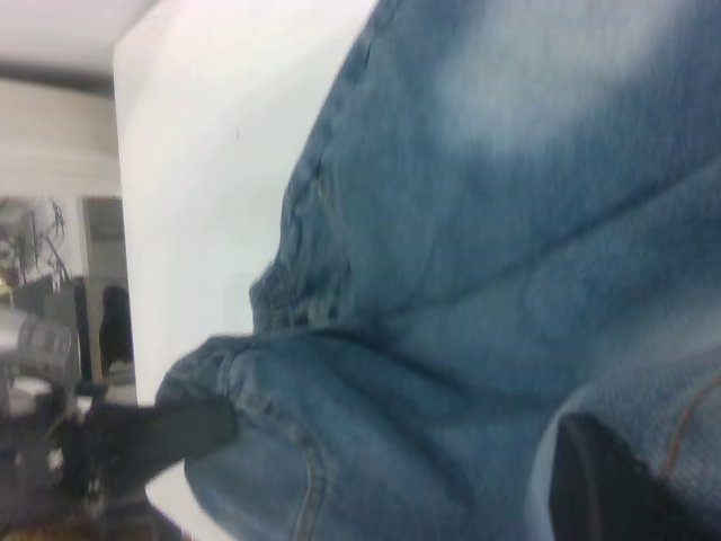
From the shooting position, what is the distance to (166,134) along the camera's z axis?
785 mm

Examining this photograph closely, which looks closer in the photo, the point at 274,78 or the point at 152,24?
the point at 274,78

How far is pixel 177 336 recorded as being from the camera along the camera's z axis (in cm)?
80.1

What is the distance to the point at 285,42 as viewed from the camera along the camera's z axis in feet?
1.831

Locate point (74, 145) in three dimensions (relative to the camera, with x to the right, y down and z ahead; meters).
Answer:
(-0.379, -0.177, 0.937)

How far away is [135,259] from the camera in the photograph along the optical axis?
912 millimetres

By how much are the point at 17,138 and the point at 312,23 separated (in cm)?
54.7

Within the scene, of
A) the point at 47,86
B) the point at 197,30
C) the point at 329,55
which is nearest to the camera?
the point at 329,55

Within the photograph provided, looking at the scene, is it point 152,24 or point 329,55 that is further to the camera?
point 152,24

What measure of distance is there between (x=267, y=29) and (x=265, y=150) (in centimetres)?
10.0

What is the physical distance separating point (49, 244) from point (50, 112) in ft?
3.318

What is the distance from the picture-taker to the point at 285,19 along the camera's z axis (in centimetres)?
55.6

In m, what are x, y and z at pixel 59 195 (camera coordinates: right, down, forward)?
(-0.425, -0.117, 0.996)

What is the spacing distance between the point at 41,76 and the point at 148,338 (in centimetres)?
41.5

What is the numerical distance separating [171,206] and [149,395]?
0.872 ft

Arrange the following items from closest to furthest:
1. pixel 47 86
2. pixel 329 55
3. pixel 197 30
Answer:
1. pixel 329 55
2. pixel 197 30
3. pixel 47 86

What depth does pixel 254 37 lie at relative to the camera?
0.600 m

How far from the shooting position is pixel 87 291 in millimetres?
1621

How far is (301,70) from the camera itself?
21.25 inches

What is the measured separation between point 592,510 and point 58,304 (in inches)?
71.37

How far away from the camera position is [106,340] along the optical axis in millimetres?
1657

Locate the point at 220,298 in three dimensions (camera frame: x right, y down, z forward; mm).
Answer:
(-136, 22, 693)

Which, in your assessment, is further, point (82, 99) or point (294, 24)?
point (82, 99)
